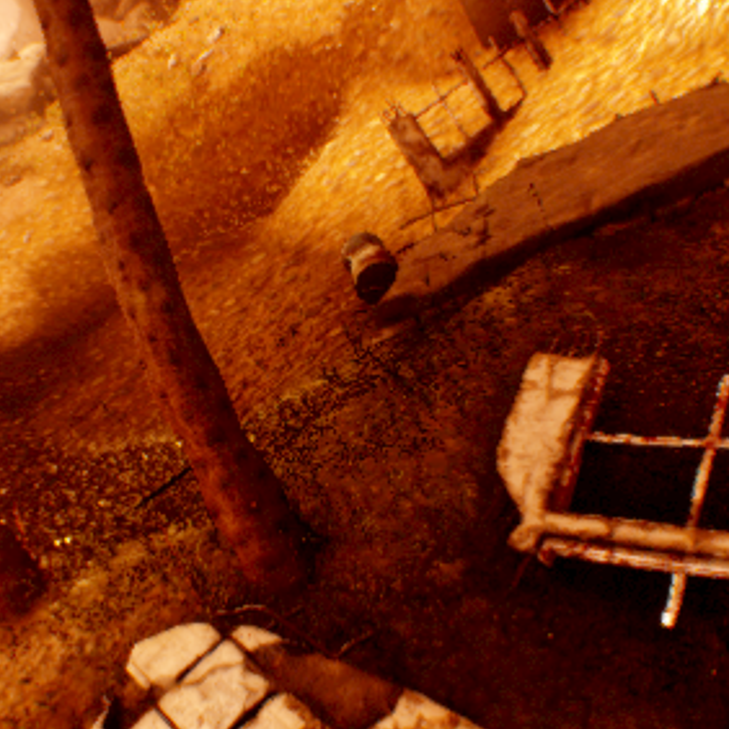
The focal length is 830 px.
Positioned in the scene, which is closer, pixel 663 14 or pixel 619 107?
pixel 619 107

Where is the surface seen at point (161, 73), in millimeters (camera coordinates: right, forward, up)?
(-4752, 18807, 6676)

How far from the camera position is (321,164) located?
15.6 metres

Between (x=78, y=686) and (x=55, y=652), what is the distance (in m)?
0.54

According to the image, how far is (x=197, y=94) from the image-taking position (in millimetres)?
18079

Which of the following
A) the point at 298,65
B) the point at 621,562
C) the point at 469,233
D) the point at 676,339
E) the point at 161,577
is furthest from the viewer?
the point at 298,65

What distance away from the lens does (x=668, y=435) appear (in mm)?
5484

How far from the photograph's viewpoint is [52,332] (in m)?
14.5

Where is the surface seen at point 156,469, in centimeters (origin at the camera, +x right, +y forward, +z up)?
(-244, 933, -122)

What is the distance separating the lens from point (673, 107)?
8.80m

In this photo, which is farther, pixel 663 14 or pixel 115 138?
pixel 663 14

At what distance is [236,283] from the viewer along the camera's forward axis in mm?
13470

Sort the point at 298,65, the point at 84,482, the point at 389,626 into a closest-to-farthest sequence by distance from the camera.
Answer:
the point at 389,626, the point at 84,482, the point at 298,65

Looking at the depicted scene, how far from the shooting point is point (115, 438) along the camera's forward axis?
34.7ft

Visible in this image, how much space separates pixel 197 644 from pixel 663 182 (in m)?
5.34

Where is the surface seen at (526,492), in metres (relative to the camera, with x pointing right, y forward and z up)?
(0.96, 5.19, -0.79)

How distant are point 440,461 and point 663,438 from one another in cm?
149

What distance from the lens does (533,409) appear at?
5.58 metres

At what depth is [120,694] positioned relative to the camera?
517cm

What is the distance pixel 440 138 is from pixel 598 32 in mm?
2738

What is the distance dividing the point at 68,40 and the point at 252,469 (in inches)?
113

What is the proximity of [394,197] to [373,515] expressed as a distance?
27.1 ft

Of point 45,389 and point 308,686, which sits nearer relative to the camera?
point 308,686
